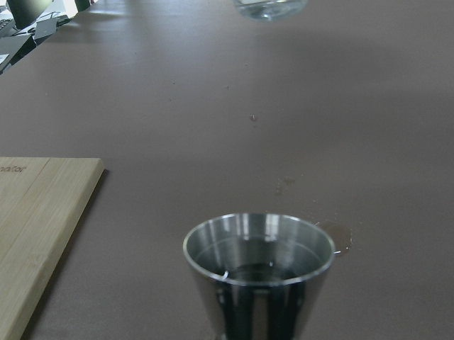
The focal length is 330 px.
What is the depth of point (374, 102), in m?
0.503
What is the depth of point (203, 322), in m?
0.265
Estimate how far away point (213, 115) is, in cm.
49.3
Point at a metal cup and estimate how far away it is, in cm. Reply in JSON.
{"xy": [260, 265], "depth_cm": 12.9}
